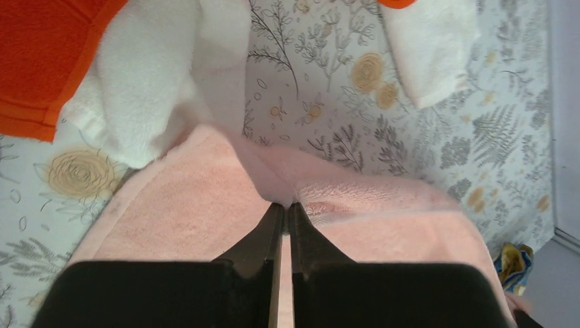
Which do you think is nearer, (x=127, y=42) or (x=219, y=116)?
(x=127, y=42)

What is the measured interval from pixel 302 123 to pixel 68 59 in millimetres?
185

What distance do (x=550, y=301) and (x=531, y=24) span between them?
0.81m

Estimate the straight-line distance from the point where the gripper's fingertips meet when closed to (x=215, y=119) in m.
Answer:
0.12

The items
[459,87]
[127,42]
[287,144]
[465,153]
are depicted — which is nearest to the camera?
[127,42]

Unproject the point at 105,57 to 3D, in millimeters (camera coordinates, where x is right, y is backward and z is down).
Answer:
(-105, -165, -62)

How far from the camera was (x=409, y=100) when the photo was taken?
337 mm

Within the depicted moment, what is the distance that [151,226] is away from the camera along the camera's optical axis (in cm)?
26.2

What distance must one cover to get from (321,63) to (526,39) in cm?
30.5

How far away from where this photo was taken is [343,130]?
31.3 centimetres

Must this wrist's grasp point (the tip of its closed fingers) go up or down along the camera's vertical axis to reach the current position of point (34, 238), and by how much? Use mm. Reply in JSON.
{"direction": "down", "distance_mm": 37}

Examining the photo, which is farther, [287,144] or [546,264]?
[546,264]

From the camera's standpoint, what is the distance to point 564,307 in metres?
0.78

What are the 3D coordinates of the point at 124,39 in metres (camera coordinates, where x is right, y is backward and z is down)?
(-0.092, -0.162, -0.070)

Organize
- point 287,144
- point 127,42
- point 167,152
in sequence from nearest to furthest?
point 127,42
point 167,152
point 287,144

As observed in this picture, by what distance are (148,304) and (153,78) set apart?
0.574 feet

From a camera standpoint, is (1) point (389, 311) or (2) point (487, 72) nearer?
(1) point (389, 311)

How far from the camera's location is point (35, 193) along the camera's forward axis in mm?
215

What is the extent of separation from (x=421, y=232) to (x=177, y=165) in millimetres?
255

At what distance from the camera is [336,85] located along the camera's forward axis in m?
0.28

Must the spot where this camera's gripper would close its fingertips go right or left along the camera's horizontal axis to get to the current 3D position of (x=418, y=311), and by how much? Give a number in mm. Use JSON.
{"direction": "right", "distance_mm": 16}

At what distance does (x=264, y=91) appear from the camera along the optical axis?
25.5 cm

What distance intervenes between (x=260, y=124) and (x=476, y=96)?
30.2cm

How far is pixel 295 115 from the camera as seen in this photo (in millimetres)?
280

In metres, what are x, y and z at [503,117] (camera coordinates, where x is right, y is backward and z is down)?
(0.318, -0.438, -0.073)

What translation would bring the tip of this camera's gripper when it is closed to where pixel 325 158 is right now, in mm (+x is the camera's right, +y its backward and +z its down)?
(40, -172, -28)

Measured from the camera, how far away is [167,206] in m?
0.26
